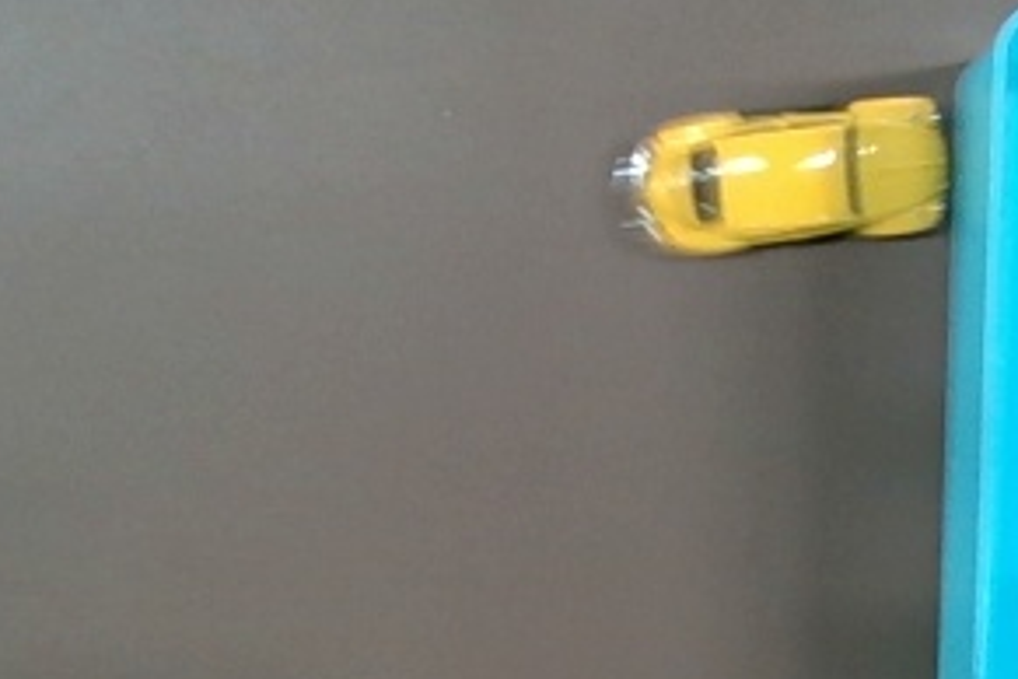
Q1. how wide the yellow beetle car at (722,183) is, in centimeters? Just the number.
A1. 4.3

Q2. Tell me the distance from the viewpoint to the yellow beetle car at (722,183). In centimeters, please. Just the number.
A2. 46.2

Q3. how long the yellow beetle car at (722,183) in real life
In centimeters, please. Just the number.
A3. 11.6

